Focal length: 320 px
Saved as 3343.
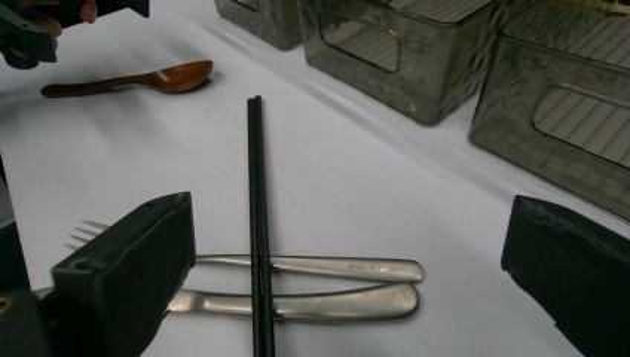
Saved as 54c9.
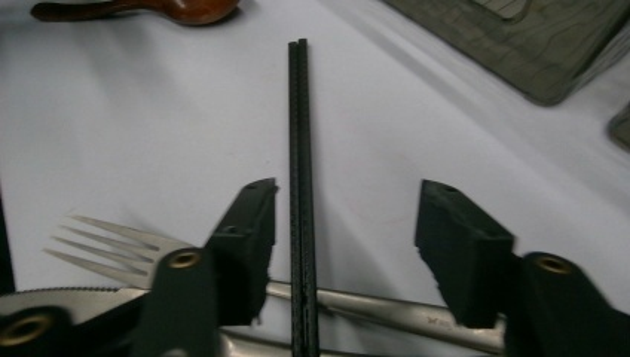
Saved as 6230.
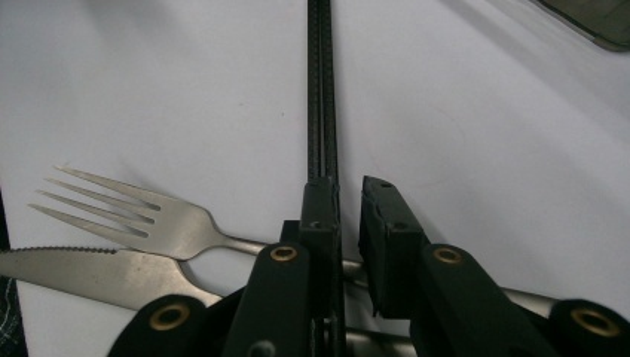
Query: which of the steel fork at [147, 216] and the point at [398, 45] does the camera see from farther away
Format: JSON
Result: {"result": "point at [398, 45]"}
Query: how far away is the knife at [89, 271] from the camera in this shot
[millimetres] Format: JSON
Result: {"result_mm": 126}
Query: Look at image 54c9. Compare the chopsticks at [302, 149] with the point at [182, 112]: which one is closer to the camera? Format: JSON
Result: {"result": "chopsticks at [302, 149]"}
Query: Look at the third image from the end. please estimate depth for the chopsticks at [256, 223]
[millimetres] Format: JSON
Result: {"result_mm": 195}
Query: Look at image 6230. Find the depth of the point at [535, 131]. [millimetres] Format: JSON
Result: {"result_mm": 127}
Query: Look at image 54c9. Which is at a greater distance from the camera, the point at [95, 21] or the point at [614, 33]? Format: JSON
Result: {"result": "point at [95, 21]"}
